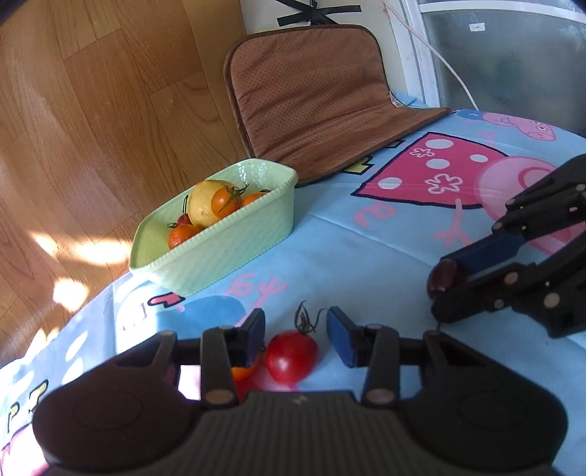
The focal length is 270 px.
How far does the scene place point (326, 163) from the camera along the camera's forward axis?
0.343m

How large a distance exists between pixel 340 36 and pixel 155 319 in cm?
54.7

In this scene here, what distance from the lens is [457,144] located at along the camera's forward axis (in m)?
0.299

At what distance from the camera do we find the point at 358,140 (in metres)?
0.388

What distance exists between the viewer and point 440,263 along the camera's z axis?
143 mm

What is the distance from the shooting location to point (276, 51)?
13.68 inches

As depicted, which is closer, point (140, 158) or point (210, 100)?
point (140, 158)

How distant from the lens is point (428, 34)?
0.436m

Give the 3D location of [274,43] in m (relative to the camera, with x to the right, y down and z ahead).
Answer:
(-0.040, -0.331, 0.338)

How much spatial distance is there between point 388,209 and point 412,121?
25.5 cm

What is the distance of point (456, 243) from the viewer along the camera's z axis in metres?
0.178

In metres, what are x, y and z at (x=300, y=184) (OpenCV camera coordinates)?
(0.001, -0.084, 0.334)

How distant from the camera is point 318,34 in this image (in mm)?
370

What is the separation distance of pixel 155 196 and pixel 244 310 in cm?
26.6

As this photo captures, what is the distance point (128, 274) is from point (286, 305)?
0.251 metres

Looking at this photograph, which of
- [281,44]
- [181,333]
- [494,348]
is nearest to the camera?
[494,348]

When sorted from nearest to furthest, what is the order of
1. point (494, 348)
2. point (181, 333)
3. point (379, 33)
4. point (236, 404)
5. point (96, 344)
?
point (236, 404) → point (494, 348) → point (181, 333) → point (96, 344) → point (379, 33)

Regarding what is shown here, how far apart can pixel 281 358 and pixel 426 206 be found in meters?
0.177

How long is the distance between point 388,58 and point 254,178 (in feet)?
1.597

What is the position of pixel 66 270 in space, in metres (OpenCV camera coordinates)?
(-0.351, 0.028, 0.298)

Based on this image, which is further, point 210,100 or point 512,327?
point 210,100

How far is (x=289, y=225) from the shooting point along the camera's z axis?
25.0 centimetres

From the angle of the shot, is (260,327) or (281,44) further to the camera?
(281,44)
